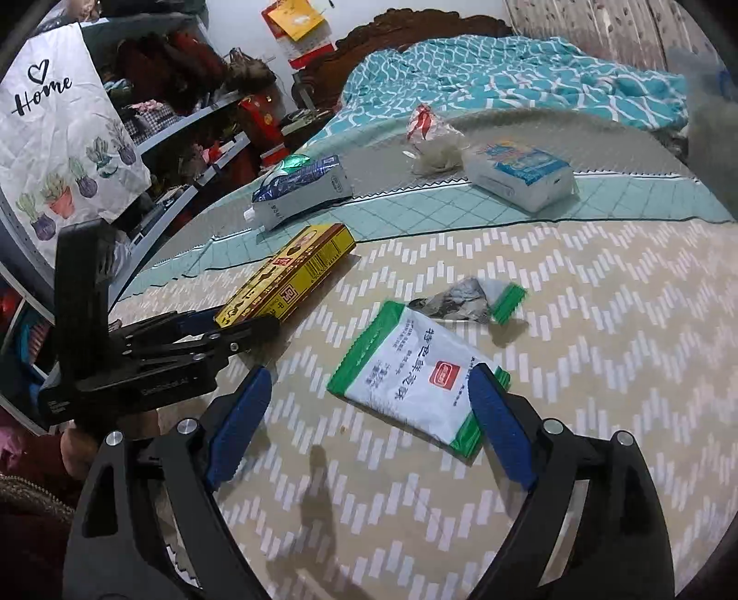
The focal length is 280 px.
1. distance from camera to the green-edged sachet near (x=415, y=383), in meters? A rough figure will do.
about 0.14m
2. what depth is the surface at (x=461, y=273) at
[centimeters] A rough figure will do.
about 18cm
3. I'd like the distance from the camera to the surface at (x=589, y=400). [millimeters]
about 97mm
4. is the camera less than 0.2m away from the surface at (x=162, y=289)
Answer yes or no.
no
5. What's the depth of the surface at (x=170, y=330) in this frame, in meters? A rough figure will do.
about 0.18m
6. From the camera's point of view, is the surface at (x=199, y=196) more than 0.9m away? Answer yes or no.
yes
